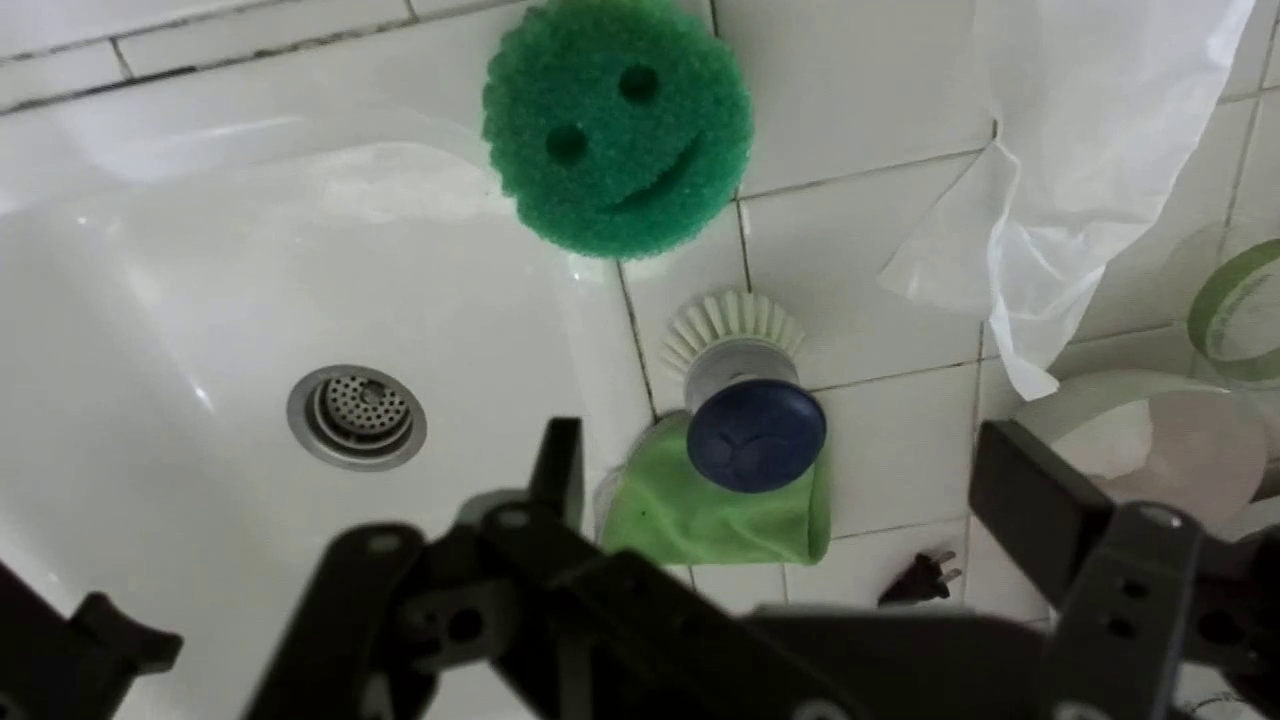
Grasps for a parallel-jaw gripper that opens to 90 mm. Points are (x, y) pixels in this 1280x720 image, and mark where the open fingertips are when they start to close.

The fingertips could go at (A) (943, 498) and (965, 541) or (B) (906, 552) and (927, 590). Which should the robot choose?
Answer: B

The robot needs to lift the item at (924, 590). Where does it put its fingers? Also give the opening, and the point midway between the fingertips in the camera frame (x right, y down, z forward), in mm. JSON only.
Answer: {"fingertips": [[895, 548], [957, 588]], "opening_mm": 59, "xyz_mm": [172, 125, 445]}

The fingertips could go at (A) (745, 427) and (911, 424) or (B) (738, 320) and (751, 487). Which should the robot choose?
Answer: B

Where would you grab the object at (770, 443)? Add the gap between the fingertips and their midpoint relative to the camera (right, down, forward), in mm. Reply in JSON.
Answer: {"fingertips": [[656, 424], [837, 376]], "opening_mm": 80, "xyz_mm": [44, 17, 314]}

